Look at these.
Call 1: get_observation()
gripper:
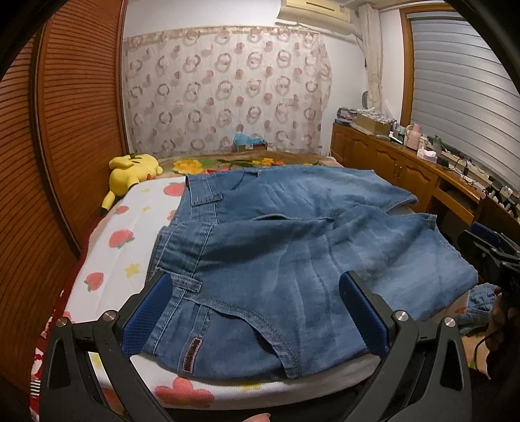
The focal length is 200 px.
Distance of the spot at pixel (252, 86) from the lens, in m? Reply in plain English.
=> Roughly 1.72m.
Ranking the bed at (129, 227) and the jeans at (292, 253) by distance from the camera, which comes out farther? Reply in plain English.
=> The bed is further away.
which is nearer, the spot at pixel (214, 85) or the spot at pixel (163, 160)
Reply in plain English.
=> Going with the spot at pixel (163, 160).
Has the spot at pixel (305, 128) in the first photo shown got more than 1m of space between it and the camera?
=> Yep
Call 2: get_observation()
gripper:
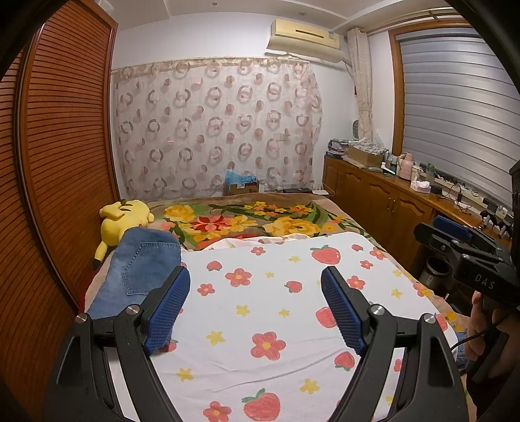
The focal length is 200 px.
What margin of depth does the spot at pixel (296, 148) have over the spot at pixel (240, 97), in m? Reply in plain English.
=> Roughly 0.31m.
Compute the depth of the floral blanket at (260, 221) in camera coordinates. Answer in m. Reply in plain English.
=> Maybe 1.18m.
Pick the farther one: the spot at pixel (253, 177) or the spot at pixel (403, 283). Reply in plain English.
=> It would be the spot at pixel (253, 177).
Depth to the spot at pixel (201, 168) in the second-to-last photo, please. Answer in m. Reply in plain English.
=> Looks like 1.20m.
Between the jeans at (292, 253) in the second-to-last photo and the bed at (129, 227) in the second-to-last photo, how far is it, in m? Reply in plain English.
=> Roughly 0.27m.
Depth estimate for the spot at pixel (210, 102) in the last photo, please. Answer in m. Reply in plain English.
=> Roughly 1.70m from the viewpoint.
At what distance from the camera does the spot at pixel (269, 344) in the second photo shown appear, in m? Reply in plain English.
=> I'd estimate 0.26m.
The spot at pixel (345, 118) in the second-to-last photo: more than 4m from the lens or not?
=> Nope
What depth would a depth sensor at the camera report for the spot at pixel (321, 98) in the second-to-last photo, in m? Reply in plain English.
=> I'd say 1.83m.
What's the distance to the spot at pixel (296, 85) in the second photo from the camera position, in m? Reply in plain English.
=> Close to 1.76m.
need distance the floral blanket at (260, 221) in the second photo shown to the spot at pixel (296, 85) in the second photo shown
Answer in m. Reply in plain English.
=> I'd say 1.58m.
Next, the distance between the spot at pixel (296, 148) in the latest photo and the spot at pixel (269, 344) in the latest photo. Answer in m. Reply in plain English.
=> It comes to 2.06m.
